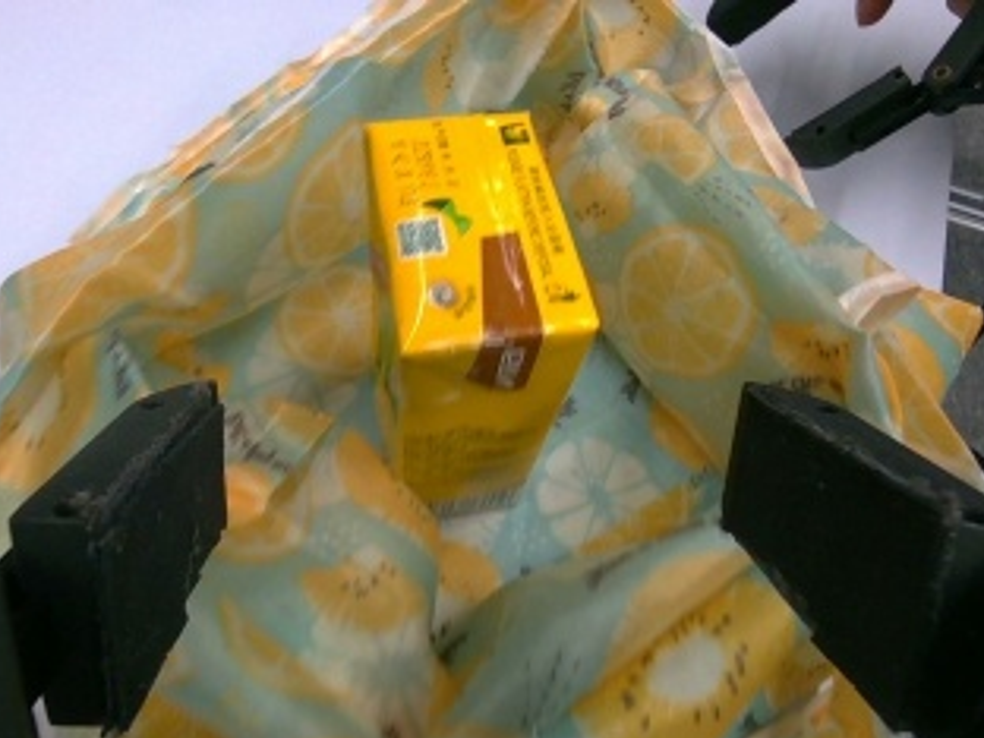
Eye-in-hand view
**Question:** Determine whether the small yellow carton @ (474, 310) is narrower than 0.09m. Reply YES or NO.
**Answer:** YES

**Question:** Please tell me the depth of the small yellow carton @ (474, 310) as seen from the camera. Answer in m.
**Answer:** 0.132m

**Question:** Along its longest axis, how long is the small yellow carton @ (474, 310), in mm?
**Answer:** 100mm

